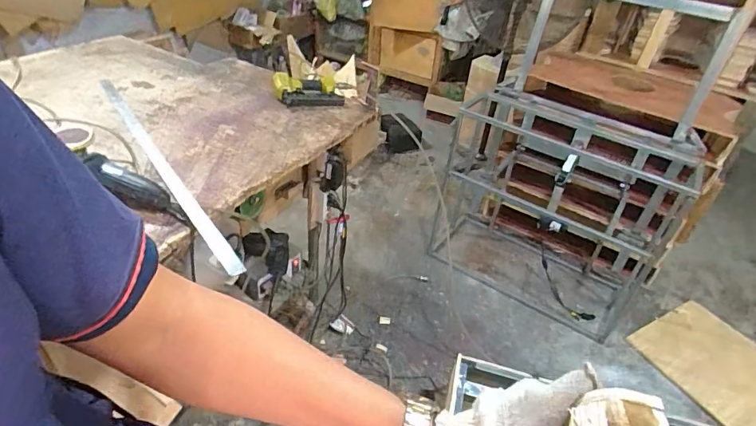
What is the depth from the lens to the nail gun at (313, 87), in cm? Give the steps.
Edges: (274, 89), (344, 97)
Real size across the view ≈ 22.3 cm
Size in pixels = √((344 - 274)² + (97 - 89)²) = 70 px
Focal length ≈ 450 px
Distance = focal length · real size / size in pixels = 450 · 22.3 / 70 = 143.4 cm
